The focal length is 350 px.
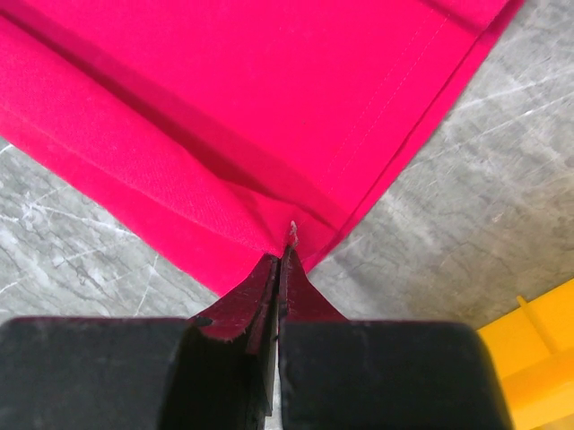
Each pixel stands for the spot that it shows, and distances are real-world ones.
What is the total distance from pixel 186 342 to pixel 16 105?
0.638 feet

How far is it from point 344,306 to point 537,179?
0.346ft

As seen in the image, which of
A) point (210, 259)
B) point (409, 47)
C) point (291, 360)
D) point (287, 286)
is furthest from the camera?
point (210, 259)

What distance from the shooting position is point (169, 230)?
0.190 metres

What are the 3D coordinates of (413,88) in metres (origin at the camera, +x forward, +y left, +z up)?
(0.144, -0.049, 0.051)

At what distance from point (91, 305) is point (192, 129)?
0.479 ft

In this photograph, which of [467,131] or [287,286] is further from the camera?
[467,131]

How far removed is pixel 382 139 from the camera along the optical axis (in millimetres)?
153

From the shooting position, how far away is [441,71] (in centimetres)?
14.0

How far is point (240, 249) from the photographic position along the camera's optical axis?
0.181 m

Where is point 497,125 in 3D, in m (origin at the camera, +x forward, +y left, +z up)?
(0.142, -0.082, 0.035)

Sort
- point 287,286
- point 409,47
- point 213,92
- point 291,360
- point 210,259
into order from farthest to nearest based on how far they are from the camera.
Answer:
1. point 210,259
2. point 213,92
3. point 409,47
4. point 287,286
5. point 291,360

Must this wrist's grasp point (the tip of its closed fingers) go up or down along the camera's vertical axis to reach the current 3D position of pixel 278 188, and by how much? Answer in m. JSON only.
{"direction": "up", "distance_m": 0.030}

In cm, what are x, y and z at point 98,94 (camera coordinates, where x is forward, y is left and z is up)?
(16.8, 9.4, 5.7)

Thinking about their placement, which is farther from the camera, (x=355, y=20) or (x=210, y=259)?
(x=210, y=259)

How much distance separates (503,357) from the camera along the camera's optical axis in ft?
0.455

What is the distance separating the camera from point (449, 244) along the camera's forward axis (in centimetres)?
16.1

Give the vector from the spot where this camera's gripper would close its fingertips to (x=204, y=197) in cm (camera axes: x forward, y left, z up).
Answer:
(0.9, 3.5, 2.5)

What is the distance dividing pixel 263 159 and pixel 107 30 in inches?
3.76

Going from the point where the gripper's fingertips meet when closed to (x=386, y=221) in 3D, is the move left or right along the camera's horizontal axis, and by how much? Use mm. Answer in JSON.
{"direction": "right", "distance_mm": 49}

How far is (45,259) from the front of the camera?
0.753 feet

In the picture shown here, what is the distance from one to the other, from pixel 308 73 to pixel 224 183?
6.3 cm

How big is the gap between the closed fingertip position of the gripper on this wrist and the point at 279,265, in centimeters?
2.7

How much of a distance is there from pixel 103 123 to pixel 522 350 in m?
0.204

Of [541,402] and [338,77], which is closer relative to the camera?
[541,402]

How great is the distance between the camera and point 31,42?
170 millimetres

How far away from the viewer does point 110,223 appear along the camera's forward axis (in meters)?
0.207
